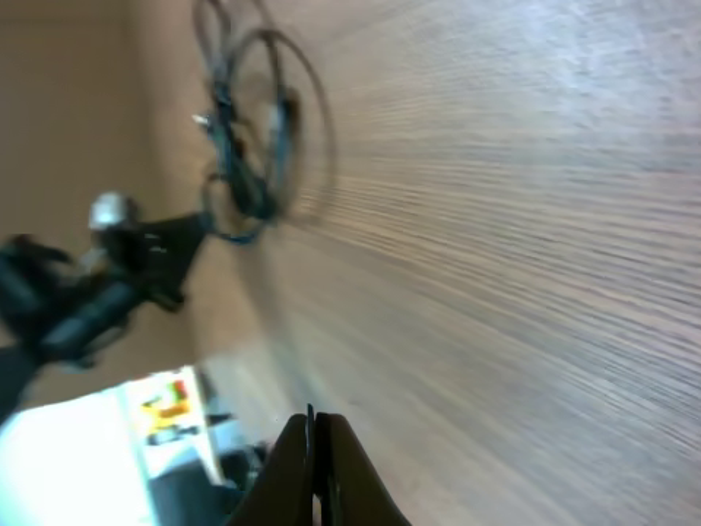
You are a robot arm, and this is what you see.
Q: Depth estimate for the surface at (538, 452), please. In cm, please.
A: It's about 19.4 cm away.
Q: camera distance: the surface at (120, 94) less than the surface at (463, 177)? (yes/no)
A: no
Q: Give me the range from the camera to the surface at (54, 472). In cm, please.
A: Estimated at 203.5 cm.
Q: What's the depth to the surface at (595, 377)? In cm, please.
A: Its depth is about 16.2 cm.
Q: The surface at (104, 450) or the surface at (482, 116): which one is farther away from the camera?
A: Farther: the surface at (104, 450)
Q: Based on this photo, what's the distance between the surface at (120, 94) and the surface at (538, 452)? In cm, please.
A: Straight line: 85.5 cm.
